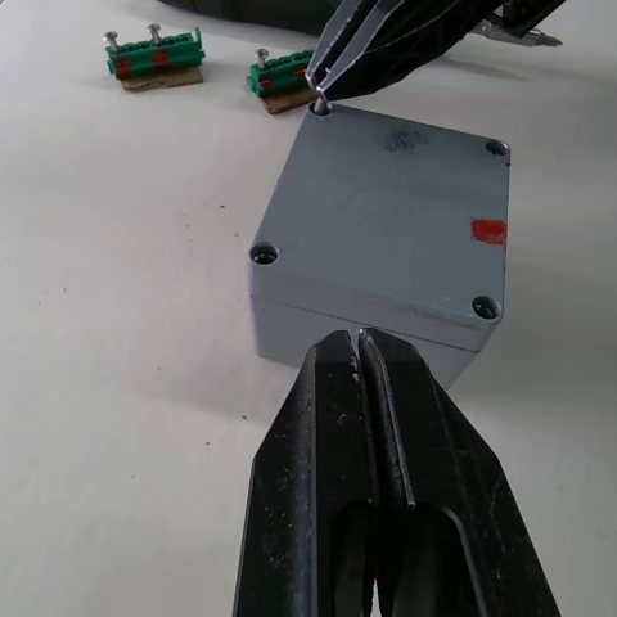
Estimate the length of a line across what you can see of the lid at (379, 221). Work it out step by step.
Real span ≈ 7.0 cm
Edges: (273, 197), (504, 250)
Span in pixels = sqrt((504 - 273)^2 + (250 - 197)^2) = 237 px
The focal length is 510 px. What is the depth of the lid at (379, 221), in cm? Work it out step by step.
Depth = focal length * real span / span in pixels = 510 * 7.0 / 237 = 15.1 cm
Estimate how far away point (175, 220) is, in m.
0.217
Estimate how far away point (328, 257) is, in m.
0.141
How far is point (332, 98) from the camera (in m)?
0.173
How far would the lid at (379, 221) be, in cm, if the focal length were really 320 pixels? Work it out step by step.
Depth = focal length * real span / span in pixels = 320 * 7.0 / 237 = 9.5 cm
